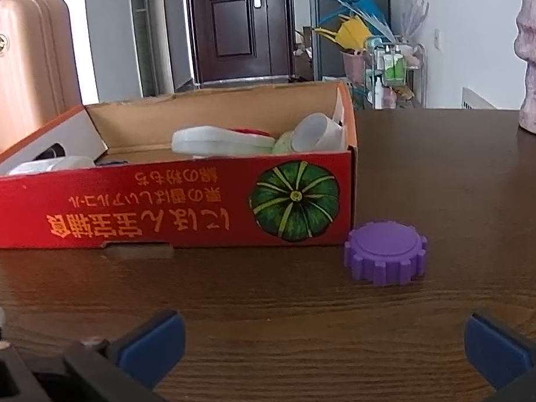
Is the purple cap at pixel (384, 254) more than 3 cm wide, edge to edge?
Yes
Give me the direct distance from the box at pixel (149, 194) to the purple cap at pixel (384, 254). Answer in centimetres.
16.2 cm
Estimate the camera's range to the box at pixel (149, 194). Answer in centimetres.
27.8 cm
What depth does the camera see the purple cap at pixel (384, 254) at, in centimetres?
26.2 cm
